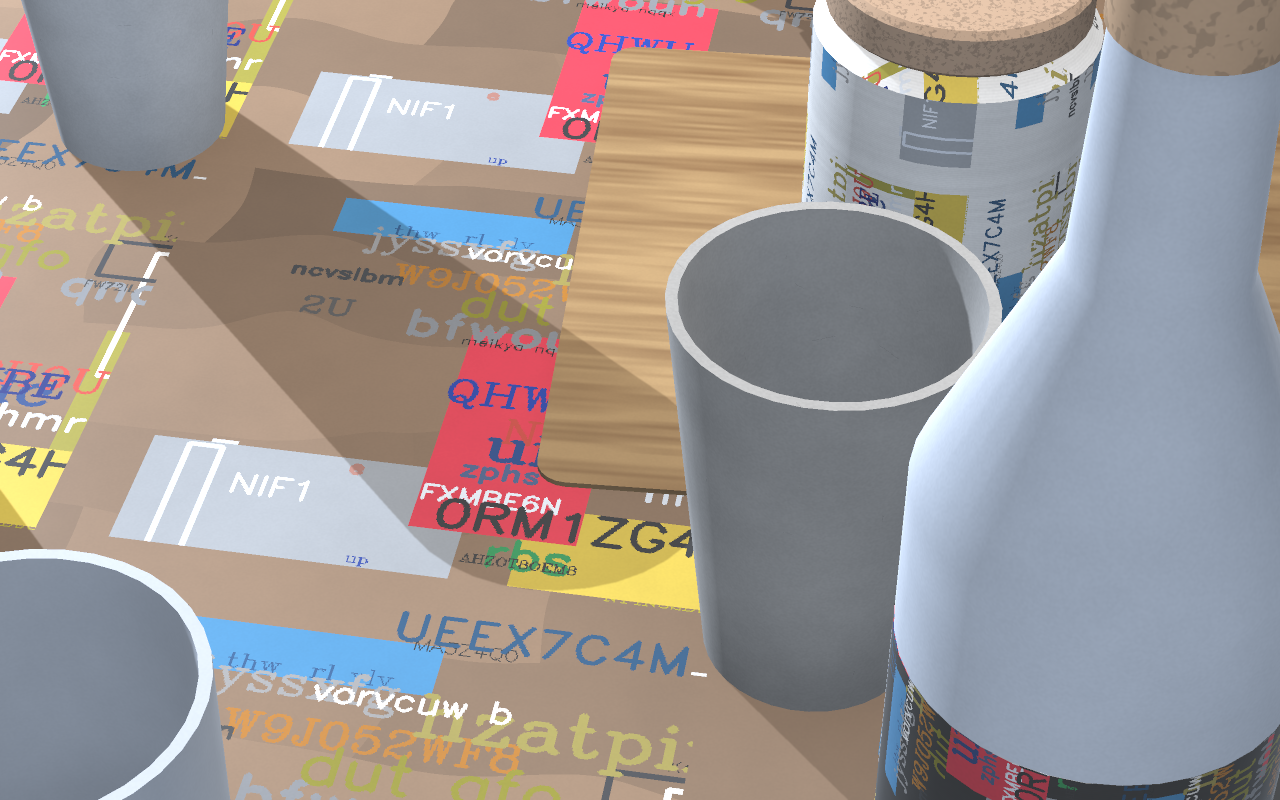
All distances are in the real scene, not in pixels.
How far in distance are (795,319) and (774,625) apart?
7.8 centimetres

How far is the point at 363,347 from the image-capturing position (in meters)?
0.81

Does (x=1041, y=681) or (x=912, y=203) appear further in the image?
(x=912, y=203)

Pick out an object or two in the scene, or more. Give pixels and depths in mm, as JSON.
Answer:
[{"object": "cup", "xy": [812, 465], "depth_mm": 633}]

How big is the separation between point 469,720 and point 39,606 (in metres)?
0.13

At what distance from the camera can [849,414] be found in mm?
620

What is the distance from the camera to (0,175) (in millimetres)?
874

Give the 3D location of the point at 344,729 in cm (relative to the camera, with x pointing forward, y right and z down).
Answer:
(69.4, -7.5, 8.3)

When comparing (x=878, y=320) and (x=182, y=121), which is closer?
(x=878, y=320)

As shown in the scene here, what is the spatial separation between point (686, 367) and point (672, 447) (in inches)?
5.43

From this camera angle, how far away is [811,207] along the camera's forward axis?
67.8 centimetres

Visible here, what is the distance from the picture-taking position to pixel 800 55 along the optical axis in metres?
0.93

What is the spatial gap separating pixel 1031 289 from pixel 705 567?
0.23 m

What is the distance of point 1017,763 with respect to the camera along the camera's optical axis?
48.7 centimetres

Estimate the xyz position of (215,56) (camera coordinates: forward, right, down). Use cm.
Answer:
(86.7, -13.4, -10.9)

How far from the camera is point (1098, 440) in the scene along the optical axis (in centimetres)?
45.2

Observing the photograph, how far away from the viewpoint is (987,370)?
472 mm

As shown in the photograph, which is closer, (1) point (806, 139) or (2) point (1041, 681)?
(2) point (1041, 681)
